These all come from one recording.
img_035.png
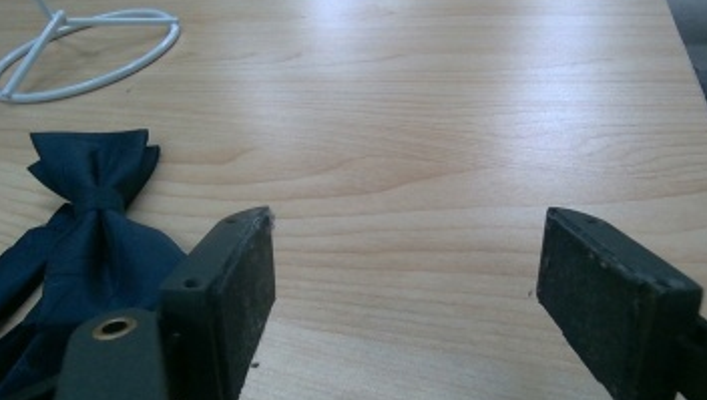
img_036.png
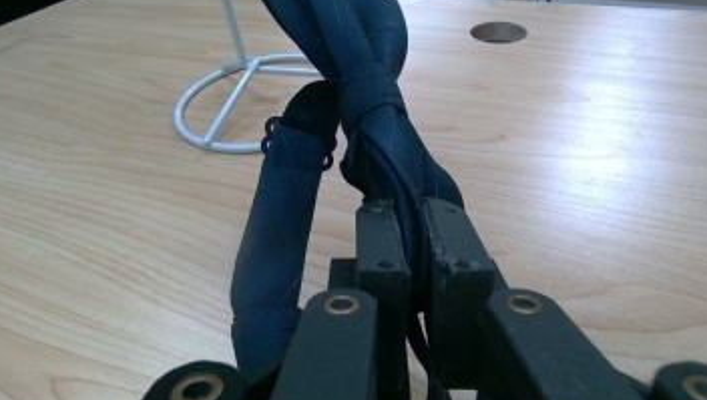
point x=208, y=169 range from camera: 10.9in
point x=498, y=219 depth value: 8.7in
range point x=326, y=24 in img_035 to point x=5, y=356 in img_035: 10.2in
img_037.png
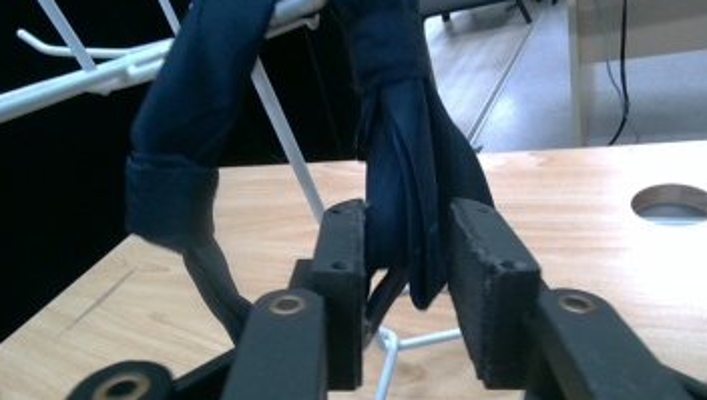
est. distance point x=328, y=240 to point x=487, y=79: 93.4in
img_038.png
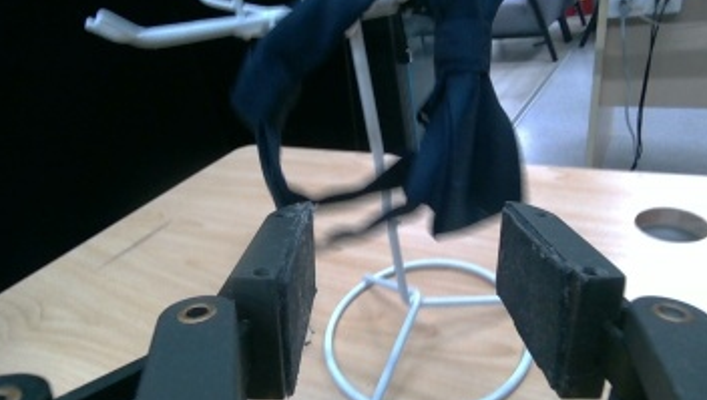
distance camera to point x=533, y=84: 99.6in
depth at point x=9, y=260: 37.9in
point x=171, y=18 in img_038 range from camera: 48.8in
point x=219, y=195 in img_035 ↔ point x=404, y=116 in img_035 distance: 3.8in
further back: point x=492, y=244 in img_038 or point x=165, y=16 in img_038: Point x=165, y=16 in img_038
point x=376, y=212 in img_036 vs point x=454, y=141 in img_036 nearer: Point x=376, y=212 in img_036
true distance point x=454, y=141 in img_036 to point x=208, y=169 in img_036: 6.1in
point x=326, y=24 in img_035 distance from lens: 12.3in
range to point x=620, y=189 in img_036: 8.9in
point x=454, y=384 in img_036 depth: 3.2in
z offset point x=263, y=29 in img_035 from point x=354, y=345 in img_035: 7.4in
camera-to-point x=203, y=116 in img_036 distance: 12.8in
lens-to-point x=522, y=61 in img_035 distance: 9.3in
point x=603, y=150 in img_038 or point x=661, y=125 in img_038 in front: Point x=603, y=150 in img_038
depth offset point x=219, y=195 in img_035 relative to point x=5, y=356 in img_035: 2.1in
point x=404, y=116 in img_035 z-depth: 8.5in
